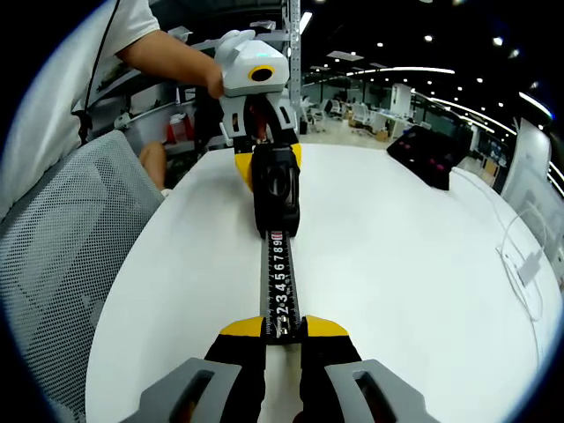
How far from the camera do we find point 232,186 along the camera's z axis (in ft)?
1.028

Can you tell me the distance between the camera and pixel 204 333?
119 millimetres

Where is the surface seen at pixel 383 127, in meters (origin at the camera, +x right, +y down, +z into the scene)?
(2.288, -2.232, 3.454)

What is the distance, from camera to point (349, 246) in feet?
0.645

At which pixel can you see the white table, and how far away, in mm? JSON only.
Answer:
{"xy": [397, 265], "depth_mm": 169}

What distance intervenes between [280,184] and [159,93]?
2.760 m

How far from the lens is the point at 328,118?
448.8 centimetres

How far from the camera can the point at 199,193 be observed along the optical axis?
0.970ft

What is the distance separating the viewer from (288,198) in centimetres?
18.7

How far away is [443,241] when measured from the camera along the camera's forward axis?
0.635 feet

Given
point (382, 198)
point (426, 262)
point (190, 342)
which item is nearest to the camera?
point (190, 342)

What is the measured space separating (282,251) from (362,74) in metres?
6.048

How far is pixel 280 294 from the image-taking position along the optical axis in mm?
127

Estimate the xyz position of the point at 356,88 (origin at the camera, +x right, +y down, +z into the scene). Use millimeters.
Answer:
(2096, -3958, 4103)

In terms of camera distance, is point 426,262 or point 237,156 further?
point 237,156

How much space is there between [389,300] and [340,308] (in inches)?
1.87

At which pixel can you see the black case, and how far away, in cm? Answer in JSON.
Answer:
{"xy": [275, 189], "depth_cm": 18.2}

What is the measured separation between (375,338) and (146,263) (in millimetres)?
243

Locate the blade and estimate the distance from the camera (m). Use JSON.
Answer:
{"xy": [279, 278], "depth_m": 0.144}

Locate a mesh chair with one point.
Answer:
(62, 265)

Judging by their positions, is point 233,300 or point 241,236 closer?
point 233,300
